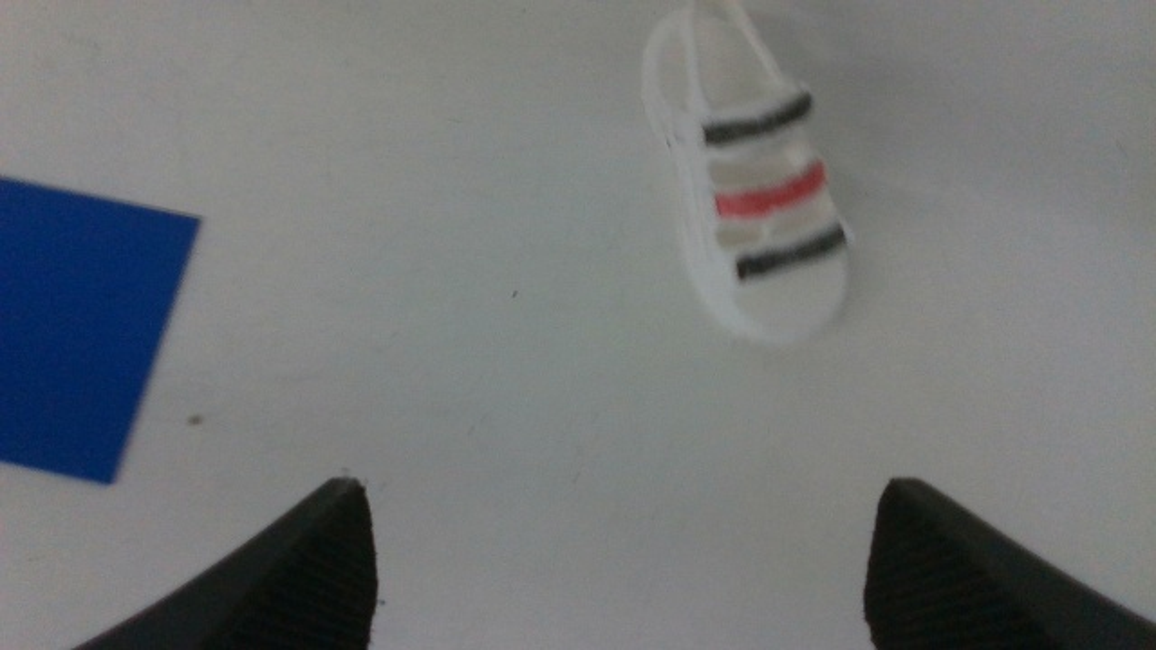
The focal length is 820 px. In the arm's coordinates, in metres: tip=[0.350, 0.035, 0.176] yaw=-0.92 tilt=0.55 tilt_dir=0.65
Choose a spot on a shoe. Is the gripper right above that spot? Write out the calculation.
Shoe: pixel (750, 201)
Going straight down, the gripper lands at: (593, 507)
Error right in the image ≈ 0.052 m
Error up in the image ≈ 0.104 m
Image right, in the arm's axes = (cos(yaw), sin(yaw)) = (cos(-0.92), sin(-0.92)) = (0.606, -0.796)
Image up, in the arm's axes = (-sin(yaw), cos(yaw)) = (0.796, 0.606)
Move = error right × image right + error up × image up = 0.052 × (0.606, -0.796) + 0.104 × (0.796, 0.606) = (0.114, 0.022) m
Goal = tip + move = (0.350, 0.035) + (0.114, 0.022) = (0.464, 0.057) m
Length of the move = √(0.114² + 0.022²) = 0.116 m
Lined up (within 0.02 m)? 0.116 ≥ 0.02, so no
